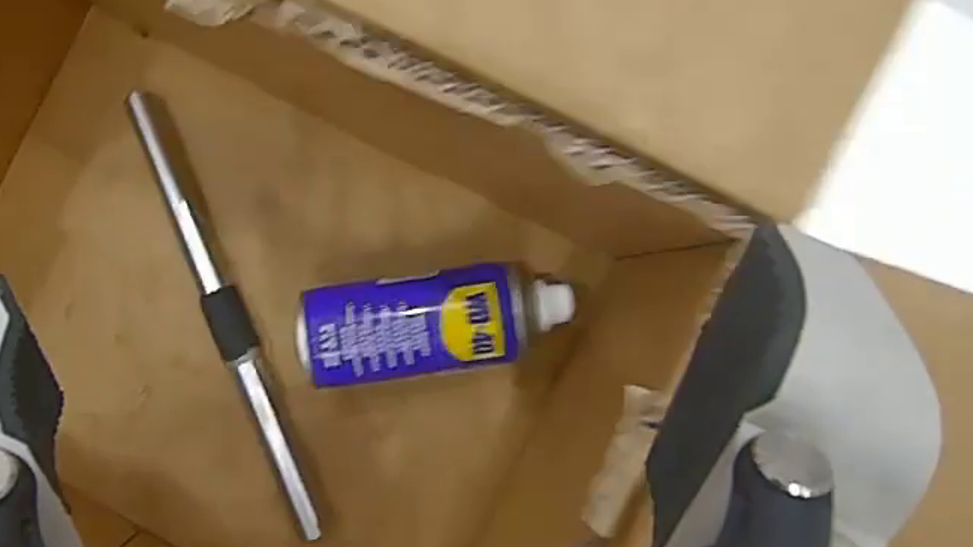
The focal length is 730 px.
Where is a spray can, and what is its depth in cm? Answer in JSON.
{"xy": [427, 325], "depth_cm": 29.5}
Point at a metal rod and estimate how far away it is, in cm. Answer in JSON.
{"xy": [222, 310], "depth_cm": 33.0}
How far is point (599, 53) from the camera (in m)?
0.188
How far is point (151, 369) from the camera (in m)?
0.349
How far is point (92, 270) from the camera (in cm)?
35.4
